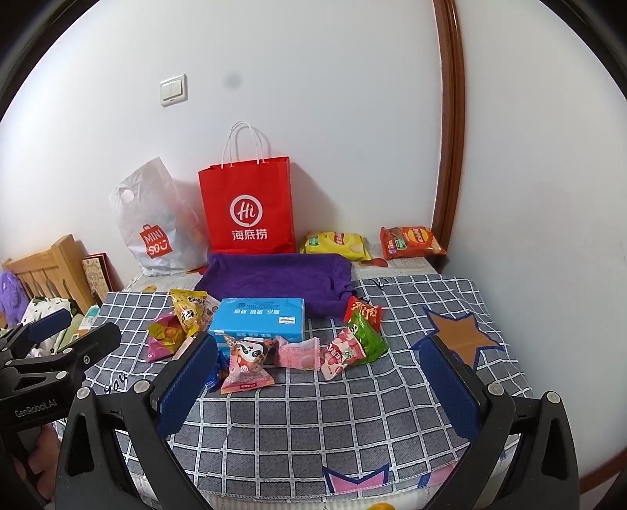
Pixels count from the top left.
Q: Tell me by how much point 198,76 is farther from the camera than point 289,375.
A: 9.8 cm
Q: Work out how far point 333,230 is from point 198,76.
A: 62.5 cm
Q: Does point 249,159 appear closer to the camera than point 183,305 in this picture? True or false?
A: false
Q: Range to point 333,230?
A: 73.5 cm
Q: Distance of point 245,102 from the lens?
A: 50.8 cm
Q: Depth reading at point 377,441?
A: 24.1 cm
